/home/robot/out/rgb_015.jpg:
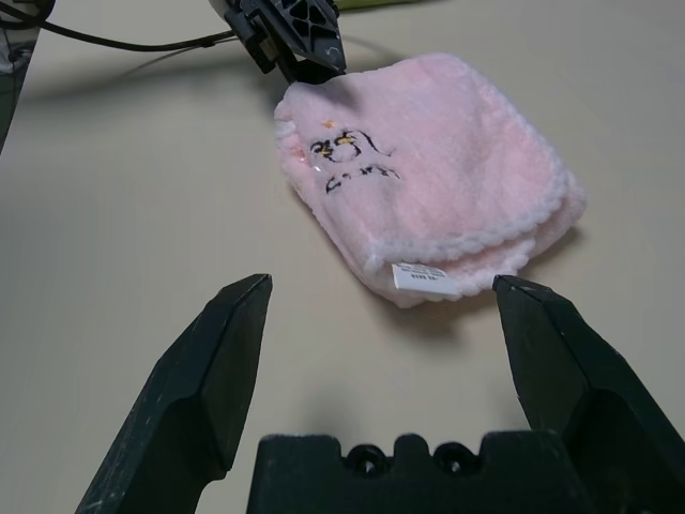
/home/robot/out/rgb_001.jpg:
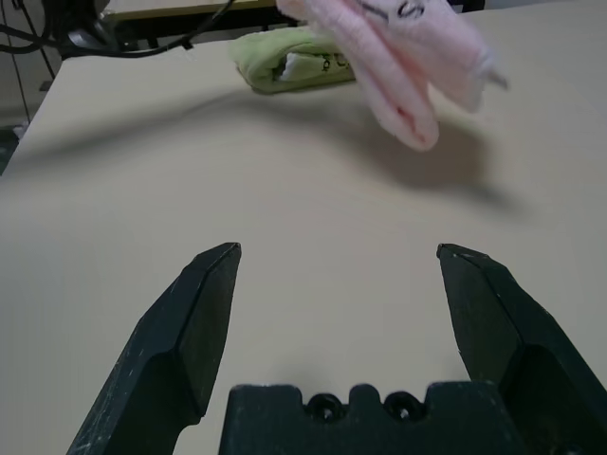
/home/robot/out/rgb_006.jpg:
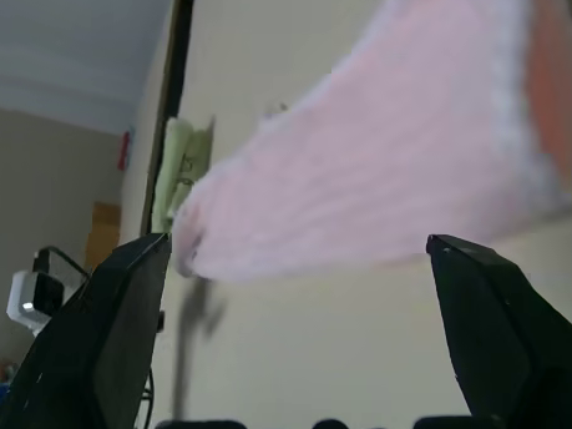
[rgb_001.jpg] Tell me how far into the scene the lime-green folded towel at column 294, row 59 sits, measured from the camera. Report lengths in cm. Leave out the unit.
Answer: 43.7
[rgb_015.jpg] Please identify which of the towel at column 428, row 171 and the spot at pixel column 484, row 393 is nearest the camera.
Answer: spot at pixel column 484, row 393
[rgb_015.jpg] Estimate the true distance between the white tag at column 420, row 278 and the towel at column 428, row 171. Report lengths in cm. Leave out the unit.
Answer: 6.4
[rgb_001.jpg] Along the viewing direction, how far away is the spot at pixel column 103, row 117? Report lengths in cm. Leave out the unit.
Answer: 38.8
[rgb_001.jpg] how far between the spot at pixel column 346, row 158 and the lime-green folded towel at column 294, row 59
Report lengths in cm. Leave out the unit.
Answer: 19.4
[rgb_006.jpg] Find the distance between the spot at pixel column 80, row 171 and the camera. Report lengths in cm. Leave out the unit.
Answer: 226.5
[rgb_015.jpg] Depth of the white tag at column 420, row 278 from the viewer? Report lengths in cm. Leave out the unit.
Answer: 18.0
